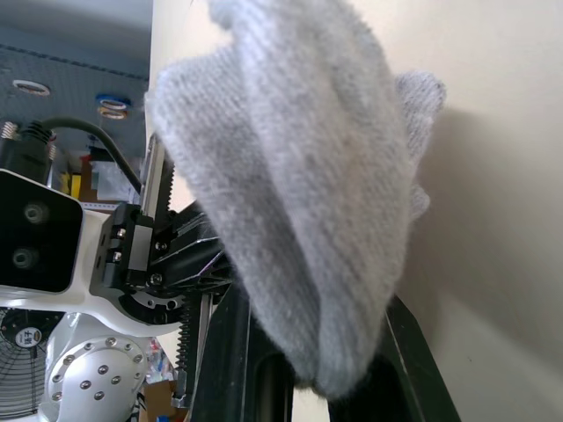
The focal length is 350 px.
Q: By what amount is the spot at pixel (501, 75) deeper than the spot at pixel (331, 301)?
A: 26 mm
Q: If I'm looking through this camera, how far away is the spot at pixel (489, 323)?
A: 80 mm
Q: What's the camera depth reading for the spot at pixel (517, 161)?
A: 78 mm
